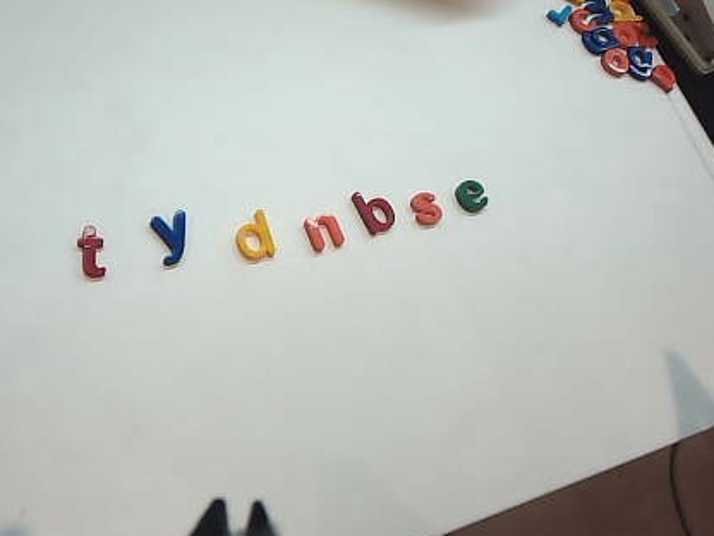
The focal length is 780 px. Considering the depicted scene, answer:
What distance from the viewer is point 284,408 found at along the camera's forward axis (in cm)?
46.8

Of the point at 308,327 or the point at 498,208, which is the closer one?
the point at 308,327

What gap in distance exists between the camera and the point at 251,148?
526mm

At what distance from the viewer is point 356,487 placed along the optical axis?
46.5cm

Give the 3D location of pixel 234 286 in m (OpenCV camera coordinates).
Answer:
(-0.077, 0.011, 0.485)

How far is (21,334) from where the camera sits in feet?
1.41

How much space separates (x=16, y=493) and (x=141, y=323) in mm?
110

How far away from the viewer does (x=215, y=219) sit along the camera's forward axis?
1.631 ft

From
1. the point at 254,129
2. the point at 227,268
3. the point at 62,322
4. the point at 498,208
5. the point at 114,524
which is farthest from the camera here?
the point at 498,208

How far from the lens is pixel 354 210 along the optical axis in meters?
0.54

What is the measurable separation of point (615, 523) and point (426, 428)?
0.98 m

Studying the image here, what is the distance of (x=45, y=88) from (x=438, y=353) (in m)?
0.31

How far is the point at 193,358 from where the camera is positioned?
1.506 ft

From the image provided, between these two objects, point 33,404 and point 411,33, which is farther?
point 411,33

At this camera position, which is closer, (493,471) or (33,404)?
(33,404)

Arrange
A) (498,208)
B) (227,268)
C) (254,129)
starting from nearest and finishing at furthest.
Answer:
(227,268) < (254,129) < (498,208)

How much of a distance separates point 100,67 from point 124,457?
0.839 ft

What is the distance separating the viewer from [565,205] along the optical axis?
1.979ft

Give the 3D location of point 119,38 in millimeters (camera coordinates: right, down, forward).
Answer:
(-164, -158, 522)

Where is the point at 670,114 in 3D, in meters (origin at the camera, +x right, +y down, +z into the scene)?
(0.268, -0.133, 0.682)

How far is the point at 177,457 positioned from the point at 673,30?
0.57 meters

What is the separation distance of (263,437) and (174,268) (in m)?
0.12

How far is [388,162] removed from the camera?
56.2 centimetres
